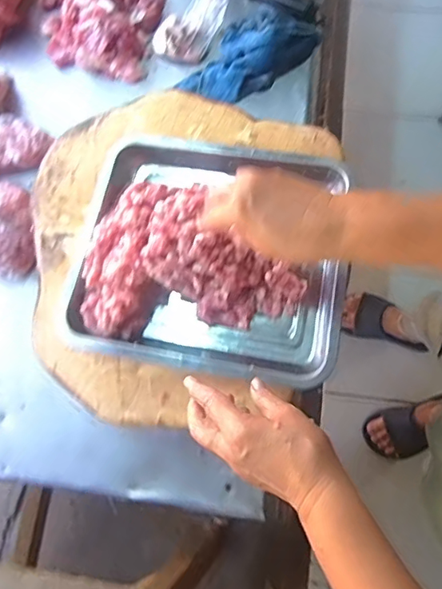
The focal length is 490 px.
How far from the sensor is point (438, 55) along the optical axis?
1322 mm

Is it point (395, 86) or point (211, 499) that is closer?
point (211, 499)

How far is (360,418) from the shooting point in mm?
1257

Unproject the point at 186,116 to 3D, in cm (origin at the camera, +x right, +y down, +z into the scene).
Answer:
(-4.7, -24.1, 64.1)

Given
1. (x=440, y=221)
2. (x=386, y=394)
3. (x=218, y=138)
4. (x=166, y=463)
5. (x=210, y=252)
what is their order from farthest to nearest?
(x=386, y=394)
(x=166, y=463)
(x=218, y=138)
(x=210, y=252)
(x=440, y=221)

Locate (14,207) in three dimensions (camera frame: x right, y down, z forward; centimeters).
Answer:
(-28.4, -12.7, 71.4)

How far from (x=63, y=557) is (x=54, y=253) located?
1009 millimetres

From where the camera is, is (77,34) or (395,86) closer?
(77,34)

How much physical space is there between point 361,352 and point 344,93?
0.740m

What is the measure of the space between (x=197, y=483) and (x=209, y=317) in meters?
0.219

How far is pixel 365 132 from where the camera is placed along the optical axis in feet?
4.510

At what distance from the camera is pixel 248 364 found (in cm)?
55.3

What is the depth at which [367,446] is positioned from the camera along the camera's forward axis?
1.257 meters

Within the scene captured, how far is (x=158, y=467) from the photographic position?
2.260ft

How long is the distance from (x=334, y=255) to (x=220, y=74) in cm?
45.9

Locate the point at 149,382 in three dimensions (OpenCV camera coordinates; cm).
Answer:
(-7.6, 8.9, 59.1)

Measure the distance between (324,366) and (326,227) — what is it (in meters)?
0.186

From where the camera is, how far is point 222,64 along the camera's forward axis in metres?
0.707

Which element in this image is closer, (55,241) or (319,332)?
(319,332)

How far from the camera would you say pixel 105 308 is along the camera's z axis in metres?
0.568

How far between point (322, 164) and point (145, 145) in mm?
220

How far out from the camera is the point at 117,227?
563 millimetres

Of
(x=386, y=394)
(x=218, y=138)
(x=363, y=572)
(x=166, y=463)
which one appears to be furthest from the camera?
(x=386, y=394)
